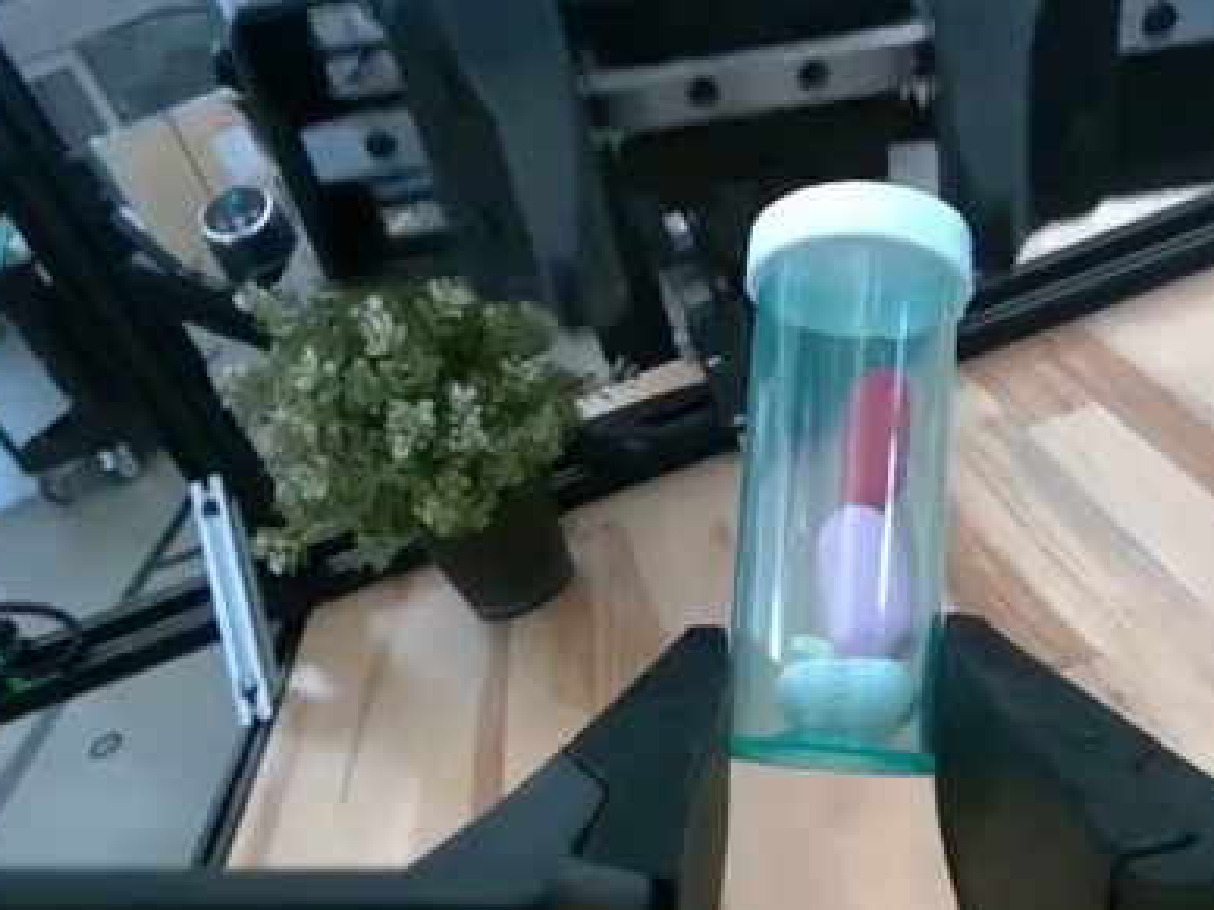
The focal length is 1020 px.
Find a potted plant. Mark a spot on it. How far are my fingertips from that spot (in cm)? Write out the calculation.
Where the fingertips would meet: pixel (816, 666), depth ~ 10.9 cm
Potted plant: pixel (406, 396), depth ~ 46.6 cm
Forward = object depth - fingertip depth = 46.6 - 10.9 = 35.7 cm
Right of the fingertips ~ -15.4 cm
Down from the fingertips ~ -6.3 cm
Total distance = sqrt(forward**2 + right**2 + down**2) = sqrt(35.7**2 + (-15.4)**2 + (-6.3)**2) = 39.4 cm
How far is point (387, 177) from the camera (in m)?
0.19
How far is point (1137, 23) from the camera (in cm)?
17.1
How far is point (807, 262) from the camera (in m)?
0.12
